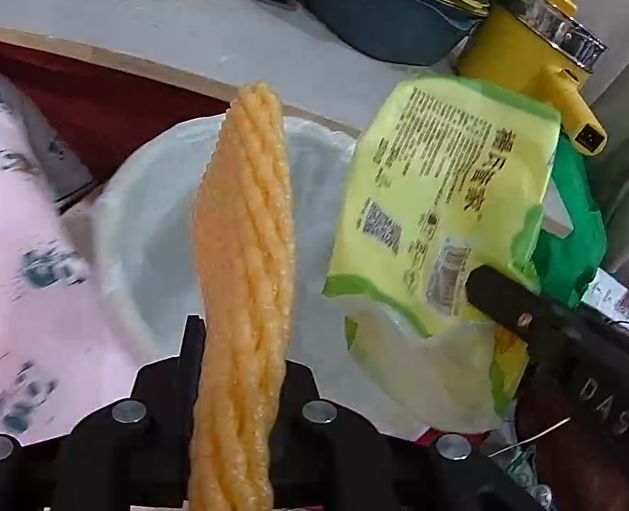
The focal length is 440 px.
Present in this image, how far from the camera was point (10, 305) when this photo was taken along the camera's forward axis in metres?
0.18

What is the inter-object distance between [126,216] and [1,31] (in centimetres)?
23.7

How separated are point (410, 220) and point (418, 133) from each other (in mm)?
47

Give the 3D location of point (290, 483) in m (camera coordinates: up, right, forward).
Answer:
(-0.041, -0.002, 0.071)

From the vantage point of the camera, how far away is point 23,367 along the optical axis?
171 mm

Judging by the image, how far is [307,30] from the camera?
1.458 ft

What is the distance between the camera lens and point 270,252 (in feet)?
0.30

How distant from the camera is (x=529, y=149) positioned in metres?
0.19

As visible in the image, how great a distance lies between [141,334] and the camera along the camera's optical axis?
0.20 m

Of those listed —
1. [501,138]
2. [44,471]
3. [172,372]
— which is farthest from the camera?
[501,138]

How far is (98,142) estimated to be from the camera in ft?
1.62

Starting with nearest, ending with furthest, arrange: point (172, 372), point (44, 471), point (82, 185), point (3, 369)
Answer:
1. point (44, 471)
2. point (172, 372)
3. point (3, 369)
4. point (82, 185)

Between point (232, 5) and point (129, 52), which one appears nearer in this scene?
point (129, 52)

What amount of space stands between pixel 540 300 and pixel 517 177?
67 millimetres

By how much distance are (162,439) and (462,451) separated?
58 mm

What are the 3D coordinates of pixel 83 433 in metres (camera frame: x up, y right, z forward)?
(-0.034, -0.040, 0.067)

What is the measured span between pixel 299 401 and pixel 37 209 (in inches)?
8.43

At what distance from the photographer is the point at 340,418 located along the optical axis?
83 millimetres

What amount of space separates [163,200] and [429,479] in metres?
0.28

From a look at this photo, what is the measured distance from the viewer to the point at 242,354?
0.257 ft

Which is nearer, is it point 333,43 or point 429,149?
point 429,149

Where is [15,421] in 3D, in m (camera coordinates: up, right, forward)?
(-0.082, -0.132, 0.157)

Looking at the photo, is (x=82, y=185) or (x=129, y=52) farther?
(x=82, y=185)
